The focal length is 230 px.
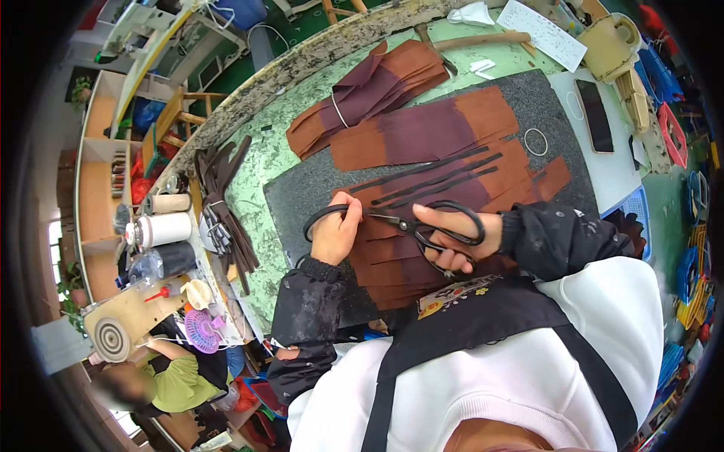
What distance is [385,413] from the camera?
179 millimetres

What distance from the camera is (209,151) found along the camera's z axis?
470 millimetres

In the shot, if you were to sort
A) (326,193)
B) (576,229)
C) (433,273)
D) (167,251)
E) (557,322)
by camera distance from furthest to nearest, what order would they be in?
(167,251)
(326,193)
(433,273)
(576,229)
(557,322)

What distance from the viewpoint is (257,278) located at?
0.51 meters

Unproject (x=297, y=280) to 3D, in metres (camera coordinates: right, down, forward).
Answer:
(-0.097, 0.070, 0.294)

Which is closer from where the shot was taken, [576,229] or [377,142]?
[576,229]

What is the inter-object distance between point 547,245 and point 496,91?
28.3 centimetres

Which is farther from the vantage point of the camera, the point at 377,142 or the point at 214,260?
the point at 214,260

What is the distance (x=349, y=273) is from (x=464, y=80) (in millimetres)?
433

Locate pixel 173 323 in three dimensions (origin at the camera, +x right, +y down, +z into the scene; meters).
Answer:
(-0.823, 0.400, 0.642)

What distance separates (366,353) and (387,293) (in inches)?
4.81

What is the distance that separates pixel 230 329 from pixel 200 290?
5.60 inches

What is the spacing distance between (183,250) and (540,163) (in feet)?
2.85

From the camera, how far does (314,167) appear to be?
0.41m

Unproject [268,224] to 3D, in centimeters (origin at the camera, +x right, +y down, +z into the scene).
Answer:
(-23.1, -0.6, 48.7)

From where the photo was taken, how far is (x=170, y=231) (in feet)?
1.52

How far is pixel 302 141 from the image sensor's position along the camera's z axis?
40.7cm

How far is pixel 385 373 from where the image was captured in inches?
9.04

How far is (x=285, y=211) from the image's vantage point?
1.438 feet

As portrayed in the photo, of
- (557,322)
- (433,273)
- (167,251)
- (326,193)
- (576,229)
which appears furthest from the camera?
(167,251)

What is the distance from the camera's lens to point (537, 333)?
0.524 ft

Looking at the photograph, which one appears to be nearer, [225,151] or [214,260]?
[225,151]

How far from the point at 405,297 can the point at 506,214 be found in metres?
0.23
